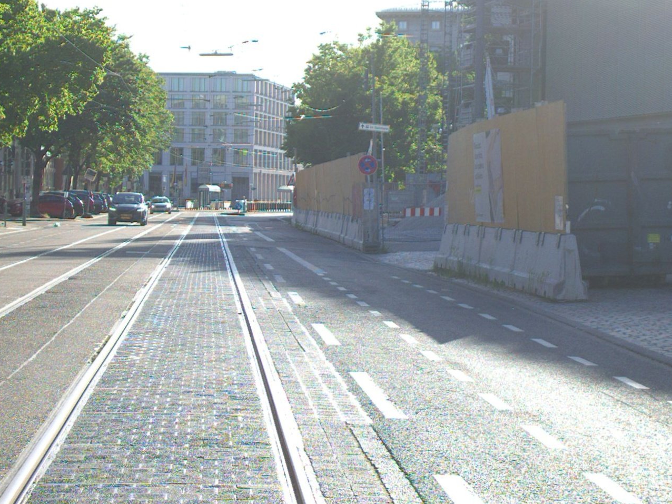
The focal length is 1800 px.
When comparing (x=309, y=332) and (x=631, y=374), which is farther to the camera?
(x=309, y=332)

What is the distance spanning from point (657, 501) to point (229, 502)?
2291 mm

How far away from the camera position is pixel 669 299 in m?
27.1

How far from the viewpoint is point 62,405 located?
12638 millimetres

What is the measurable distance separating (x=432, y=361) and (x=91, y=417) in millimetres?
5669

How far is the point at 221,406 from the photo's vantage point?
12703 millimetres

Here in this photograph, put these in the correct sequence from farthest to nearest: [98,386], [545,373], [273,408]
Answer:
[545,373]
[98,386]
[273,408]

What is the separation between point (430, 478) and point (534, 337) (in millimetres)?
10354

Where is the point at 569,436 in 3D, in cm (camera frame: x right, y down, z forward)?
(152, 120, 1187)

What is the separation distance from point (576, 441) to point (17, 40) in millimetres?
54295

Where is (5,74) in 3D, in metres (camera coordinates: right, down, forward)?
(-12.02, -6.40, 65.15)

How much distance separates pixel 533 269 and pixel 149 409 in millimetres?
18985

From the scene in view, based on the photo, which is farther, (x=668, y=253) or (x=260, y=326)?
(x=668, y=253)

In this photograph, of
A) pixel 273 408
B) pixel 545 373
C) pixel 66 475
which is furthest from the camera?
pixel 545 373

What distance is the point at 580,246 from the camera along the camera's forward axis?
27.2 metres

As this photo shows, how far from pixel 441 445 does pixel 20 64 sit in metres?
54.3

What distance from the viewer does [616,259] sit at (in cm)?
3046

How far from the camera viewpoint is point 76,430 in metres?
11.7

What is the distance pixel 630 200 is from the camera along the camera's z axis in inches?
1199

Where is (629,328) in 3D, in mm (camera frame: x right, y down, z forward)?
(3554, 919, 22081)

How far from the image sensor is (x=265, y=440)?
11109 millimetres

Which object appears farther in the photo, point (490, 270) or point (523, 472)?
point (490, 270)

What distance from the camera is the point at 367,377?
15.3 meters
